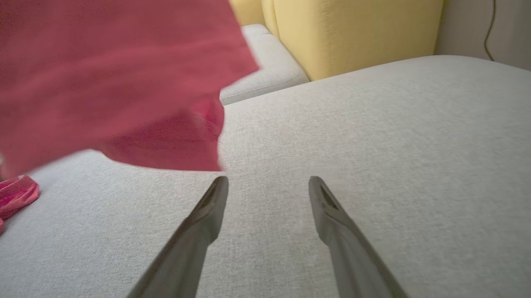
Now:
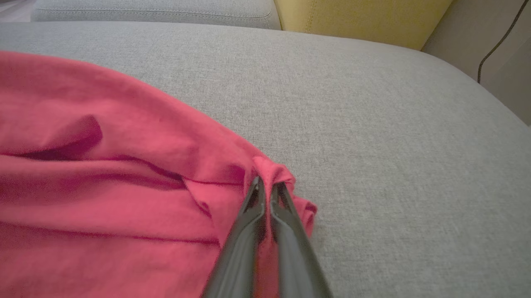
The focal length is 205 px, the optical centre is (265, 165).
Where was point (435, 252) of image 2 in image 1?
[449, 167]
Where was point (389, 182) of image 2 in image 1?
[407, 140]
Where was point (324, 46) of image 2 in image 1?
[344, 80]
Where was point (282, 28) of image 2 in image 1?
[310, 80]
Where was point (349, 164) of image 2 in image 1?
[378, 137]
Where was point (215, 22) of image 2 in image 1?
[263, 93]
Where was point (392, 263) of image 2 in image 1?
[418, 177]
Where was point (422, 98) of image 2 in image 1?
[428, 87]
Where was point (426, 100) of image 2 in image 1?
[431, 87]
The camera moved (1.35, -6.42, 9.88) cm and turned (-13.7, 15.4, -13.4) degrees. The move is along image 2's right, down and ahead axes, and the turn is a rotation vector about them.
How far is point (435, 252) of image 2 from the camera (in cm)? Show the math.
Same point in image 1: (449, 167)
Lens distortion: small
Corrected for the turn = (449, 167) rotated by (13.7, -15.4, 13.4) degrees = (369, 152)
Disparity in y = 152 - 252 = -100 px
Pixels from centre = 152 - 165 = -13 px
Depth = (focal length * move down - pixels from centre * move ahead) / disparity = (205 * (-6.42) - (-13) * 9.88) / (-100) = (-1316.1 - (-128.44)) / (-100) = -1187.66 / (-100) = 11.9 cm
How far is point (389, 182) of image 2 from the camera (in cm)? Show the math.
Same point in image 1: (407, 140)
Lens distortion: small
Corrected for the turn = (407, 140) rotated by (13.7, -15.4, 13.4) degrees = (348, 120)
Disparity in y = 120 - 182 = -62 px
Pixels from centre = 120 - 165 = -45 px
Depth = (focal length * move down - pixels from centre * move ahead) / disparity = (205 * (-6.42) - (-45) * 9.88) / (-62) = (-1316.1 - (-444.6)) / (-62) = -871.5 / (-62) = 14.1 cm
